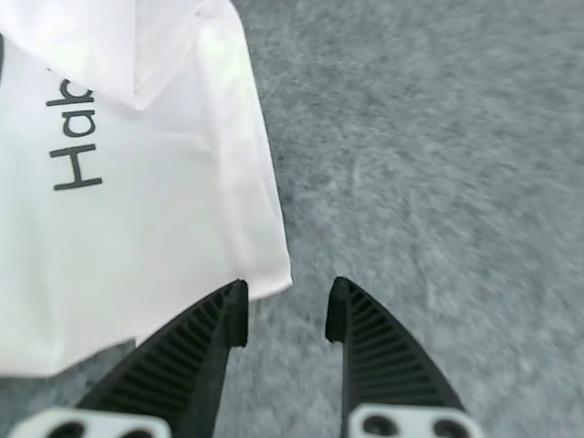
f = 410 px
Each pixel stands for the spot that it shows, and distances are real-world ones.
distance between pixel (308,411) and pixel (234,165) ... 4.0 in.
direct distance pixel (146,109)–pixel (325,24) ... 3.8 in.
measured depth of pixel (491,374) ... 6.9 in.
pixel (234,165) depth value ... 6.1 in.
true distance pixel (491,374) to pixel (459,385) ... 0.6 in.
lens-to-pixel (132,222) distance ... 5.8 in.
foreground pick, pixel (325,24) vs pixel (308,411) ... Pixel (308,411).
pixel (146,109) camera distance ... 6.2 in.
